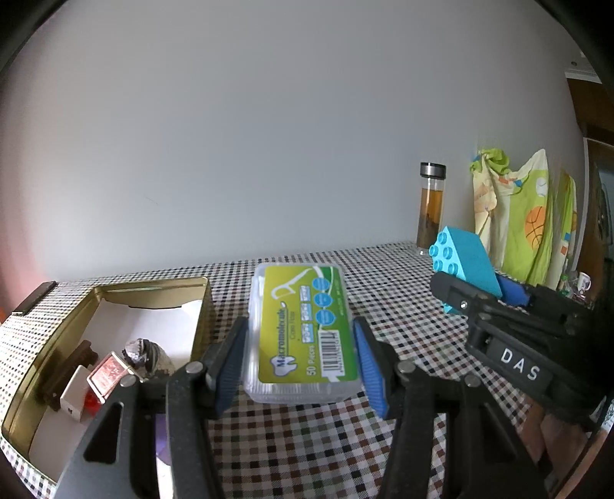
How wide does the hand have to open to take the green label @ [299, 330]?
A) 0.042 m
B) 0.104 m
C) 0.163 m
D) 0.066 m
A) 0.042 m
